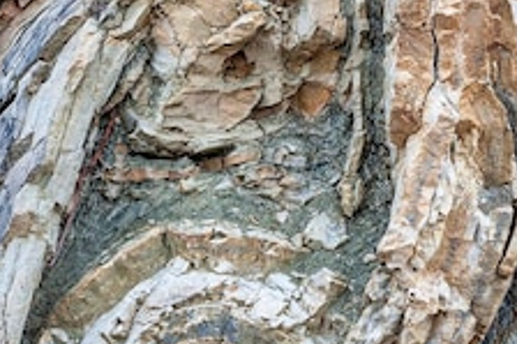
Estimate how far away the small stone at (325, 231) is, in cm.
495.3
